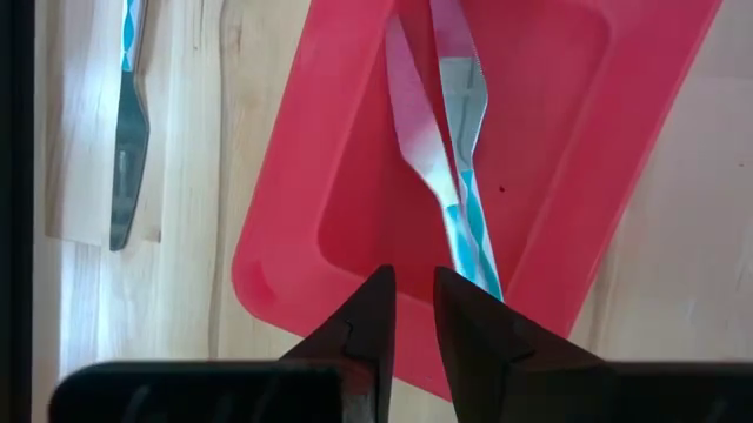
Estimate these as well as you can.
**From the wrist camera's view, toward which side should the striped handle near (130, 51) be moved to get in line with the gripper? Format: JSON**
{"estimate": "right"}

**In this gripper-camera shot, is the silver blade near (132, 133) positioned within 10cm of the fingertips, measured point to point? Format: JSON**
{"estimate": false}

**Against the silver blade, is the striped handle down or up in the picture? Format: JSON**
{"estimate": "up"}

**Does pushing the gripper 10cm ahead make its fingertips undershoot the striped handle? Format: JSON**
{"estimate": true}

